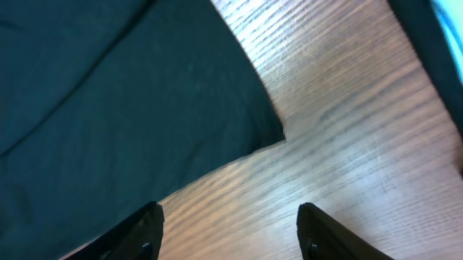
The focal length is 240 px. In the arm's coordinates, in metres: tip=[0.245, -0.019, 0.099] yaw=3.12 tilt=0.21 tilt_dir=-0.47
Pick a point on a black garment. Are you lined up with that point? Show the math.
Black garment: at (135, 105)
Spot straight below the gripper: (255, 128)
Error right in the image ~ -0.110 m
Error up in the image ~ 0.014 m
Image right, in the arm's axes = (cos(yaw), sin(yaw)) = (cos(3.12), sin(3.12)) = (-1.000, 0.022)
Image up, in the arm's axes = (-sin(yaw), cos(yaw)) = (-0.022, -1.000)
Move = error right * image right + error up * image up = -0.110 * (-1.000, 0.022) + 0.014 * (-0.022, -1.000) = (0.110, -0.016) m
Target = tip + move = (0.245, -0.019) + (0.110, -0.016) = (0.355, -0.035) m
Distance to move = sqrt(0.110**2 + (-0.016)**2) = 0.111 m
Lined up (within 0.02 m)? 0.111 >= 0.02, so no
